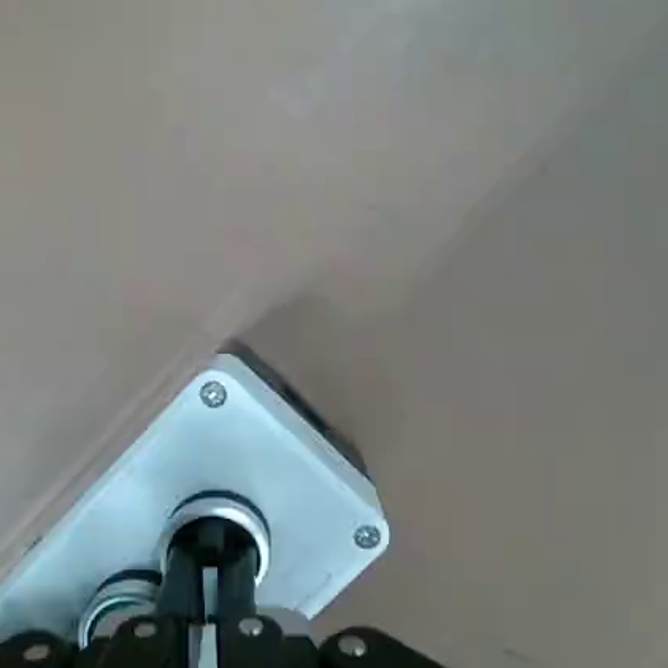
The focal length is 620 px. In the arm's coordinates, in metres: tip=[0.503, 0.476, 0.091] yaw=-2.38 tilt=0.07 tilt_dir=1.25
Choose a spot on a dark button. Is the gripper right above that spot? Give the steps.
Dark button: at (213, 521)
Going straight down, the gripper lands at: (242, 470)
Offset right in the picture ≈ -0.002 m
Offset up in the picture ≈ 0.011 m (as if seen from straight overhead; perspective puts the point's pixel below the landing spot)
Picture right, in the arm's axes = (cos(yaw), sin(yaw)) = (cos(-2.38), sin(-2.38)) = (-0.724, -0.690)
Picture up, in the arm's axes = (-sin(yaw), cos(yaw)) = (0.690, -0.724)
Move = offset right × picture right + offset up × picture up = -0.002 × (-0.724, -0.690) + 0.011 × (0.690, -0.724) = (0.009, -0.007) m
Target = tip + move = (0.503, 0.476) + (0.009, -0.007) = (0.512, 0.469) m
Distance to move = √(0.009² + (-0.007)²) = 0.011 m
Lined up (within 0.02 m)? 0.011 < 0.02, so yes
